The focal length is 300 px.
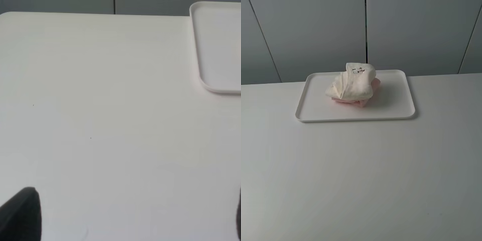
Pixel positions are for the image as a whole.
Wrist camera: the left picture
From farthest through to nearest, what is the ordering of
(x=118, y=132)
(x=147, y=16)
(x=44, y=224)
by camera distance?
(x=147, y=16)
(x=118, y=132)
(x=44, y=224)

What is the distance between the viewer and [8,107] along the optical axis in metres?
0.479

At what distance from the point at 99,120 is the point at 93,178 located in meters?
0.099

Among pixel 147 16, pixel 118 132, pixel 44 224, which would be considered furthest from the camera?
pixel 147 16

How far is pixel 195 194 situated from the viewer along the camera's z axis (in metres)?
0.393

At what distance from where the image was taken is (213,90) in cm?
50.7

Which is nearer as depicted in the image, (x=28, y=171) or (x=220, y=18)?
(x=28, y=171)

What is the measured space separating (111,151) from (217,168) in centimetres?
14.7

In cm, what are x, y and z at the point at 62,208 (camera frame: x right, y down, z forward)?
(-7.0, 10.7, 37.8)

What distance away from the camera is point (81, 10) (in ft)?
2.388

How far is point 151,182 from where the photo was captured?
1.319ft

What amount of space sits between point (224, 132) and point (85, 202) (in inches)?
8.99

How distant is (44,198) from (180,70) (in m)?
0.316

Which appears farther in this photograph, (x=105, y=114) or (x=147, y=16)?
(x=147, y=16)

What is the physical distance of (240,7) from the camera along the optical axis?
26.18 inches

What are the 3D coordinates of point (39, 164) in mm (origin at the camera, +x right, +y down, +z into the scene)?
(-109, 60, 416)

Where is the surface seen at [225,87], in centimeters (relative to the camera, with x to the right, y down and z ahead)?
(17.7, -5.6, 51.6)

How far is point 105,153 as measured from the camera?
0.429 meters

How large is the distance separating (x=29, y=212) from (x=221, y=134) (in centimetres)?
40.0

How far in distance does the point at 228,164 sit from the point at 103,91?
22.5 cm

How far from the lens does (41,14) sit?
0.644 m

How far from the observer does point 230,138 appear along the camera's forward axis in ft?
1.476

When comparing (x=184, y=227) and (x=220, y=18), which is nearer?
(x=184, y=227)
